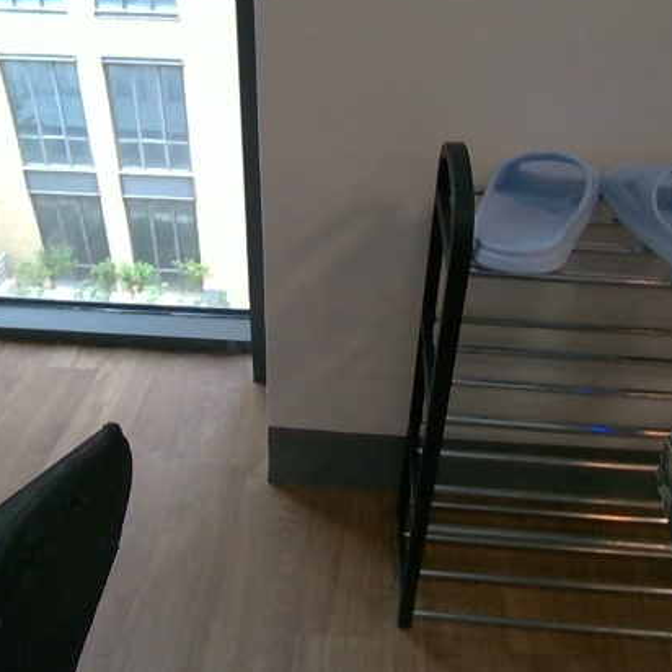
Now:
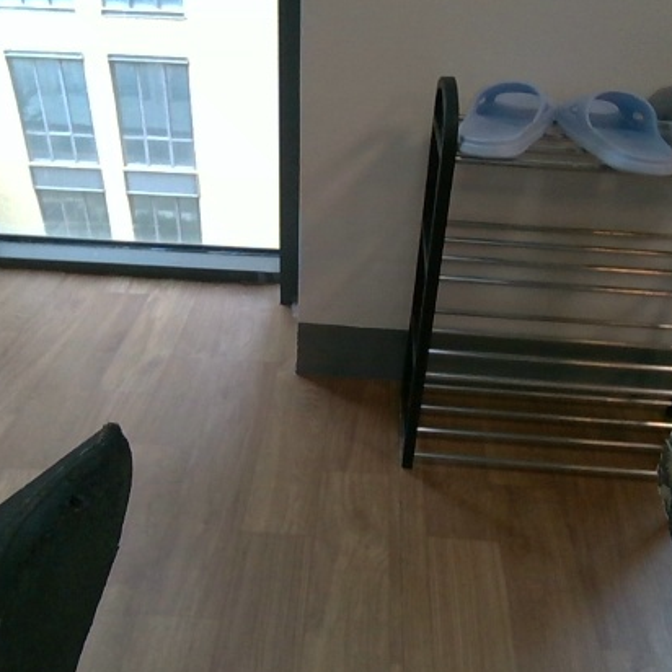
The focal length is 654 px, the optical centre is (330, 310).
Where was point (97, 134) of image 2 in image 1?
[91, 137]
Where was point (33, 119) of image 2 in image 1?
[27, 123]
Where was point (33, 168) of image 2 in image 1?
[27, 172]
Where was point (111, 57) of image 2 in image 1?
[105, 60]
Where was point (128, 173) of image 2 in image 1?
[123, 177]
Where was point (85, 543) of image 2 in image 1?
on the gripper
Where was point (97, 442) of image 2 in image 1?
on the gripper
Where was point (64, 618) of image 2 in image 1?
on the gripper
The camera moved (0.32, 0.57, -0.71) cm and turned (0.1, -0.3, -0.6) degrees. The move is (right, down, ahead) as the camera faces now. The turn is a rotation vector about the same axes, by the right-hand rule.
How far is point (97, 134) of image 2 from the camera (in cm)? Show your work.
Same point in image 1: (91, 137)
Lens distortion: small
With the camera's turn undone = (91, 137) rotated by (-0.1, 0.3, 0.6) degrees = (97, 136)
Shift in y = 136 − 134 = 2 px, too small to triangulate
Depth by eye ≈ 147.1 cm
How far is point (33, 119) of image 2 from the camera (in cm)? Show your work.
Same point in image 1: (27, 123)
Lens distortion: small
With the camera's turn undone = (27, 123) rotated by (-0.1, 0.3, 0.6) degrees = (33, 122)
Shift in y = 122 − 119 = 3 px, too small to triangulate
Depth by eye ≈ 147.2 cm
